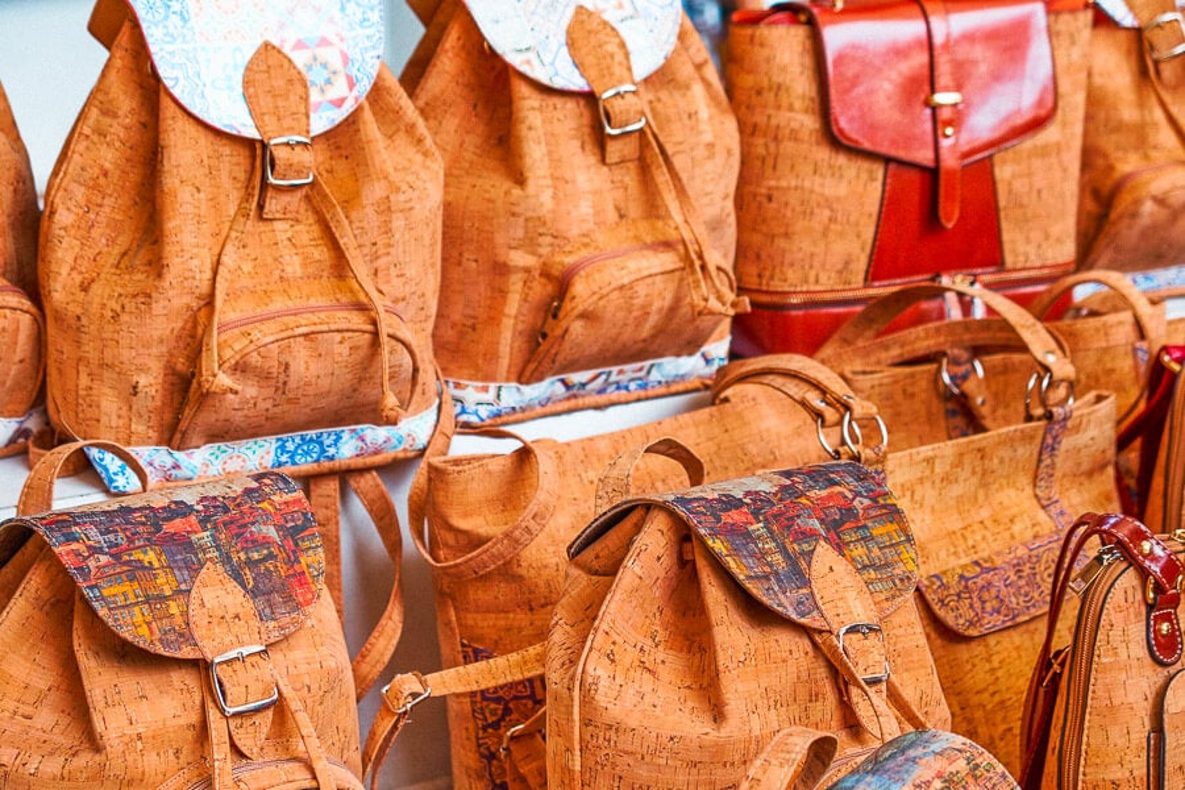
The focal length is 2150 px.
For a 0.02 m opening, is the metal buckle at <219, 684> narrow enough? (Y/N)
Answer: N
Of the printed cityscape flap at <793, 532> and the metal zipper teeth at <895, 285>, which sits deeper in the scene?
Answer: The metal zipper teeth sits farther back.
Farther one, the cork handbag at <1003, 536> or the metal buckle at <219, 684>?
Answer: The cork handbag, it's more distant.
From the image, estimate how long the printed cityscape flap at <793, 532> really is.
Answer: around 0.20 m
